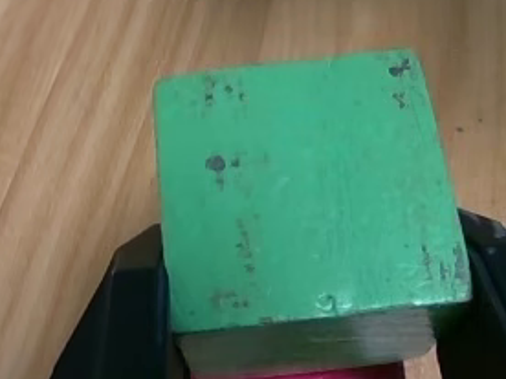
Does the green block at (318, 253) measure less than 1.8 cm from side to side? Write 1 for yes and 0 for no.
0
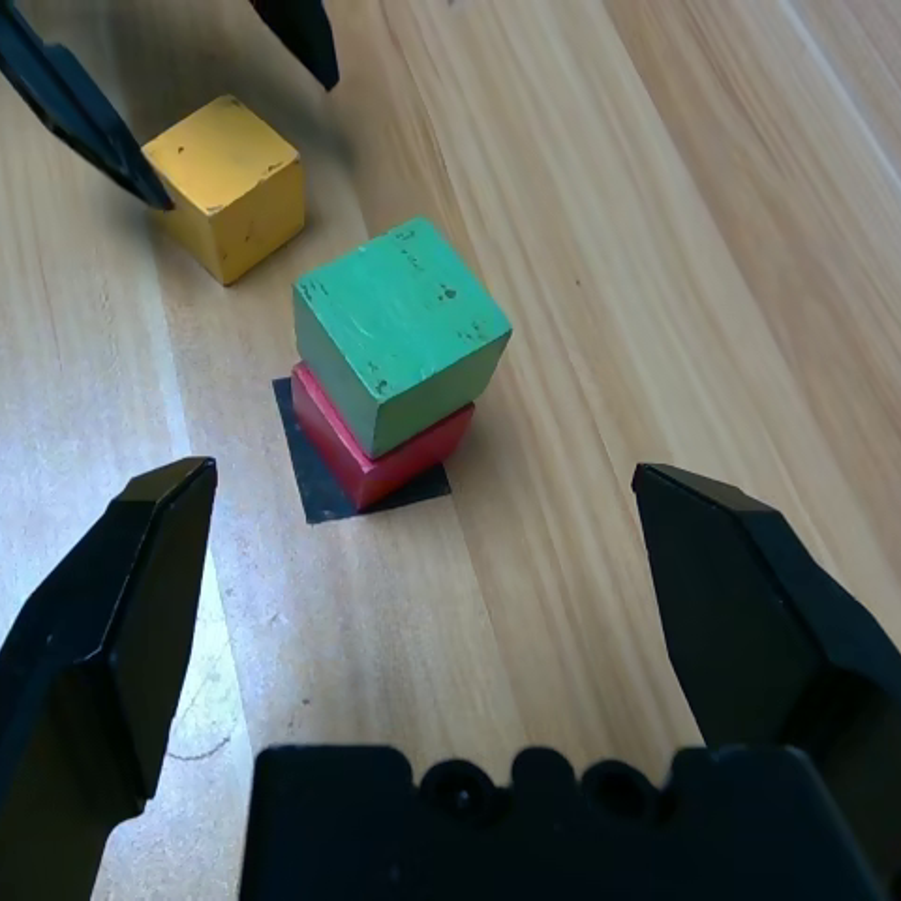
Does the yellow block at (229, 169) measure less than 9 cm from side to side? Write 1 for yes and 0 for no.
1
